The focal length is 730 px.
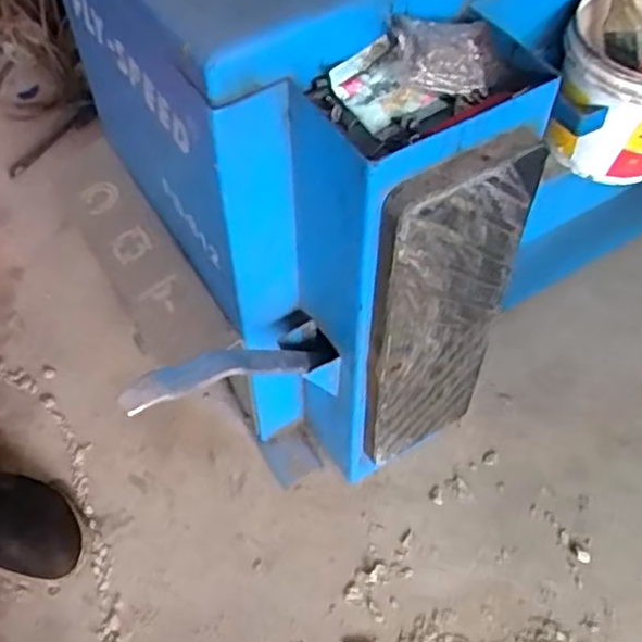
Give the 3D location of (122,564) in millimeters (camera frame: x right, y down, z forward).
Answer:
(-221, 271, 786)

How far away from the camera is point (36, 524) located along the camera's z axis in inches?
30.08

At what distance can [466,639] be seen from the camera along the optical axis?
0.745 metres

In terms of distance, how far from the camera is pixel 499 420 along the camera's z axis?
0.897 m

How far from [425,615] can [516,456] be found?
0.722 feet

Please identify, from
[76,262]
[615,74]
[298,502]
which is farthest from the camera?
[76,262]

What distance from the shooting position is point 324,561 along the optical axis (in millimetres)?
786

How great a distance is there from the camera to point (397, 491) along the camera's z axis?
832 millimetres

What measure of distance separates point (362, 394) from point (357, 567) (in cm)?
23.0

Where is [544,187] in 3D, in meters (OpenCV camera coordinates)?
(0.198, -0.118, 0.663)

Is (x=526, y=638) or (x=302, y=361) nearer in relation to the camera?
(x=302, y=361)

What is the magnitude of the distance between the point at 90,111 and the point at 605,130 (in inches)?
34.33

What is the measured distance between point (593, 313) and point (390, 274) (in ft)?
1.847

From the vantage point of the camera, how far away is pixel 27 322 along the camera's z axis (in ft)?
3.237

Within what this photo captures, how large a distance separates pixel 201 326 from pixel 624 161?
39.5 centimetres

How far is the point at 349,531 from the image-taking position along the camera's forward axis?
2.644 ft

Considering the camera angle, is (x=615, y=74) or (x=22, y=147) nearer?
(x=615, y=74)

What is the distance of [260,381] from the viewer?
30.62 inches

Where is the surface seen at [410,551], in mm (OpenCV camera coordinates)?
(97, 254, 796)

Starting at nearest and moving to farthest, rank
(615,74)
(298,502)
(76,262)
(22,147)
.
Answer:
(615,74) → (298,502) → (76,262) → (22,147)

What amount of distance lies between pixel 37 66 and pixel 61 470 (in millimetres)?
736

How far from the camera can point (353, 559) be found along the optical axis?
0.787 metres

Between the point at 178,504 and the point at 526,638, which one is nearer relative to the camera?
the point at 526,638
